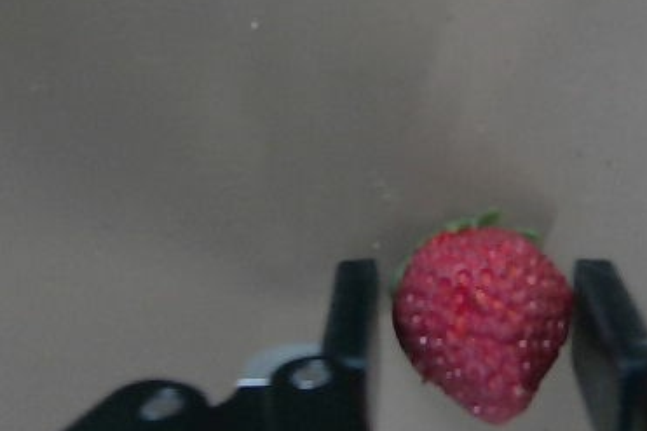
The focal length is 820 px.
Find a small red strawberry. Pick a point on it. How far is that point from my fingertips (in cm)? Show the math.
Where the fingertips would meet: pixel (477, 310), depth ≈ 15.9 cm
Small red strawberry: pixel (480, 299), depth ≈ 13.3 cm
Ahead = object depth - fingertip depth = 13.3 - 15.9 = -2.6 cm
Right of the fingertips ≈ -0.1 cm
Down from the fingertips ≈ -0.8 cm
Total distance = √(ahead² + right² + down²) = √((-2.6)² + (-0.1)² + (-0.8)²) = 2.7 cm
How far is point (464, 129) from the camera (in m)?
0.144
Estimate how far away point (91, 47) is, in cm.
13.2
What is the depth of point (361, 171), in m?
0.146
